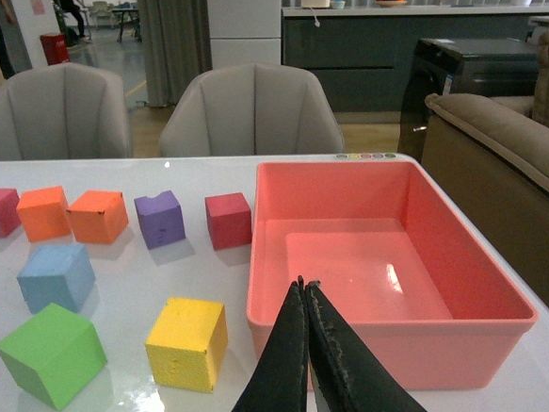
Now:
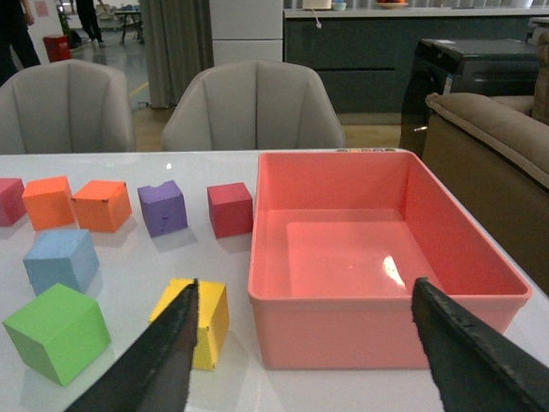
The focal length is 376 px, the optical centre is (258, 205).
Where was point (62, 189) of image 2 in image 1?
[58, 200]
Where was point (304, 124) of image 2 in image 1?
[303, 128]
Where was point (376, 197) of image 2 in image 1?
[376, 206]
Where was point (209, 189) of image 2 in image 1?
[207, 199]
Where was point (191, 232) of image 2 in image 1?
[189, 243]
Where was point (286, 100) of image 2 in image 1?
[285, 103]
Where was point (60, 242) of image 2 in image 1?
[55, 259]
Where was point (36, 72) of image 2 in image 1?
[31, 76]
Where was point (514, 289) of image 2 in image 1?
[520, 313]
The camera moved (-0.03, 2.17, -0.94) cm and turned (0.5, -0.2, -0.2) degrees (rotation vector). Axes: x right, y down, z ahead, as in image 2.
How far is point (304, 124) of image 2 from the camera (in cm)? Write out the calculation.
Same point in image 1: (303, 128)
Lens distortion: small
Without the rotation = (303, 128) rotated by (-0.5, 0.2, 0.2) degrees = (305, 132)
Disparity in y = 132 - 124 = 8 px, too small to triangulate
Depth: about 102.6 cm
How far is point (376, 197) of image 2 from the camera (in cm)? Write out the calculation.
Same point in image 1: (376, 206)
Lens distortion: small
Without the rotation = (376, 206) rotated by (-0.5, 0.2, 0.2) degrees = (377, 210)
Disparity in y = 210 - 197 = 13 px
Pixels from centre = 210 - 205 = 5 px
Depth = (focal length * move down - pixels from centre * move ahead) / disparity = (376 * 2.17 - 5 * (-0.94)) / 13 = (815.92 - (-4.7)) / 13 = 820.62 / 13 = 63.1 cm
